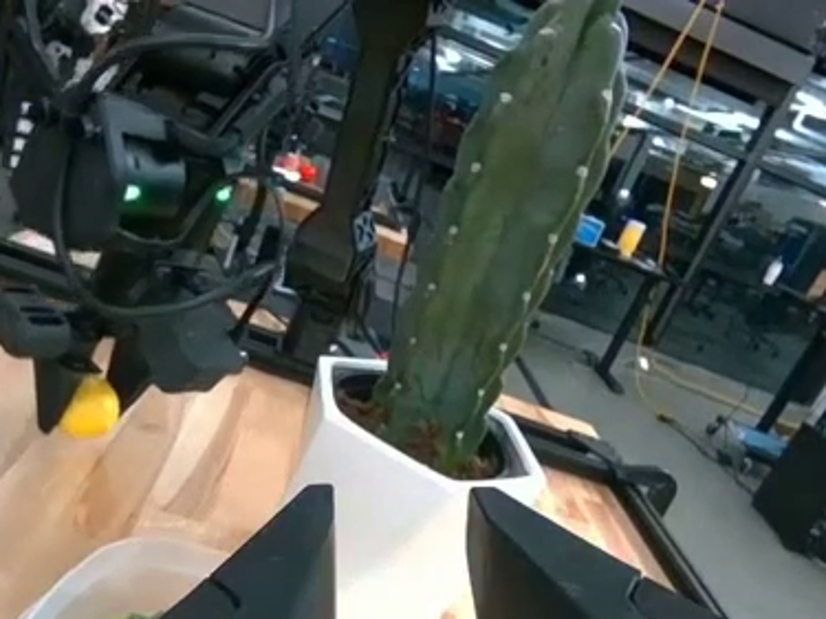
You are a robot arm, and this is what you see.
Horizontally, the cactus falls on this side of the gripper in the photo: right
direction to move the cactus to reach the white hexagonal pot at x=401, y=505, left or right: left
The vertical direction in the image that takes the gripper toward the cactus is up.
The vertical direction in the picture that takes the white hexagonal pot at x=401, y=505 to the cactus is up.
